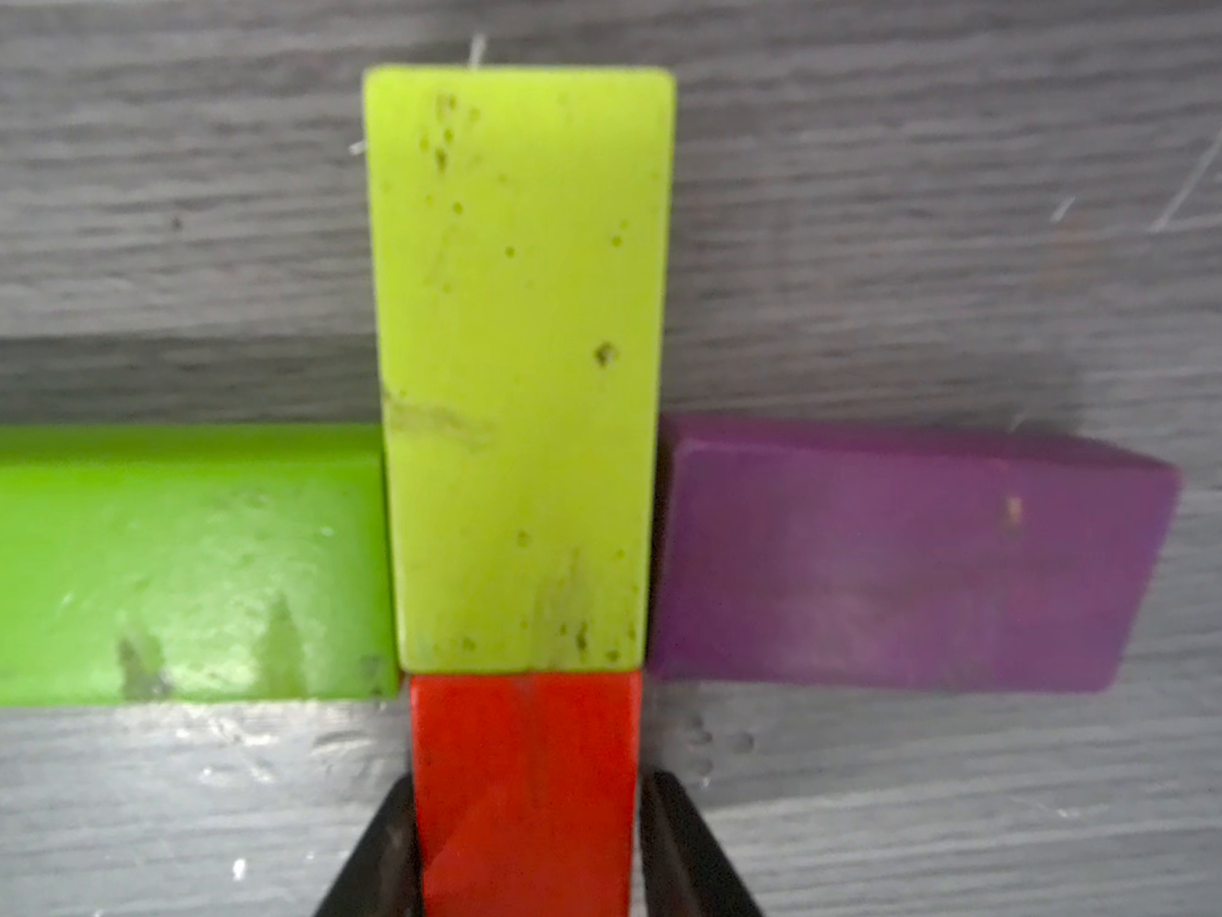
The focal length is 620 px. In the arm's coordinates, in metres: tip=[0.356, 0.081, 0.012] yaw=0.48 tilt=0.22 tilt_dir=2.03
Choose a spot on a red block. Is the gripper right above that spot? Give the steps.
Red block: at (521, 858)
Going straight down, the gripper lands at: (553, 802)
Gap right in the image ≈ -0.004 m
Gap up in the image ≈ 0.008 m (measured in the arm's xy plane; from this camera angle, the point appears below the landing spot)
Image right, in the arm's axes = (cos(yaw), sin(yaw)) = (cos(0.48), sin(0.48)) = (0.887, 0.462)
Image up, in the arm's axes = (-sin(yaw), cos(yaw)) = (-0.462, 0.887)
Move = gap right · image right + gap up · image up = -0.004 · (0.887, 0.462) + 0.008 · (-0.462, 0.887) = (-0.007, 0.005) m
Goal = tip + move = (0.356, 0.081) + (-0.007, 0.005) = (0.349, 0.086) m
Length of the move = √((-0.007)² + 0.005²) = 0.009 m
Lined up (within 0.02 m)? 0.009 < 0.02, so yes
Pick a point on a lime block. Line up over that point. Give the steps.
Lime block: at (519, 352)
Going straight down, the gripper lands at: (553, 802)
Gap right in the image ≈ -0.004 m
Gap up in the image ≈ 0.066 m
Image right, in the arm's axes = (cos(yaw), sin(yaw)) = (cos(0.48), sin(0.48)) = (0.887, 0.462)
Image up, in the arm's axes = (-sin(yaw), cos(yaw)) = (-0.462, 0.887)
Move = gap right · image right + gap up · image up = -0.004 · (0.887, 0.462) + 0.066 · (-0.462, 0.887) = (-0.034, 0.057) m
Goal = tip + move = (0.356, 0.081) + (-0.034, 0.057) = (0.322, 0.138) m
Length of the move = √((-0.034)² + 0.057²) = 0.066 m
Lined up to begin with (within 0.02 m)? 0.066 ≥ 0.02, so no
